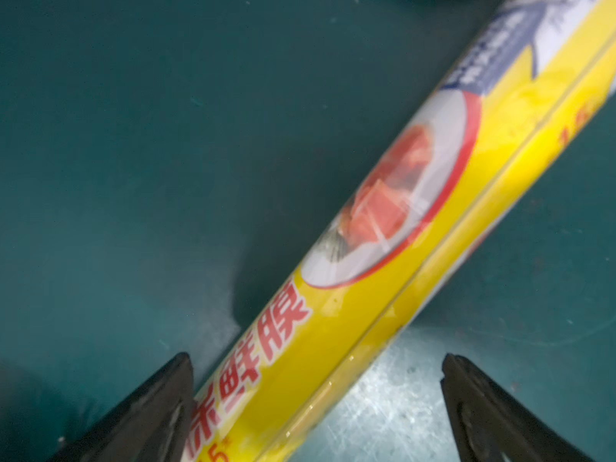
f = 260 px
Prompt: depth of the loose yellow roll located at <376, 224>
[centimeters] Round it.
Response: 7 centimeters

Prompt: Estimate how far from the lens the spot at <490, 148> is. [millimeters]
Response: 64 millimeters

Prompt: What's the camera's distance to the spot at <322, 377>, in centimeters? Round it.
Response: 8 centimeters

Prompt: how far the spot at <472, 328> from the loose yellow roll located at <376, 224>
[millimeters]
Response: 73 millimeters

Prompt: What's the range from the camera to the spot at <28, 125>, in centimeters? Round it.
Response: 12 centimeters

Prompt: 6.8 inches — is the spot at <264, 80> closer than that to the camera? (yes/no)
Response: yes

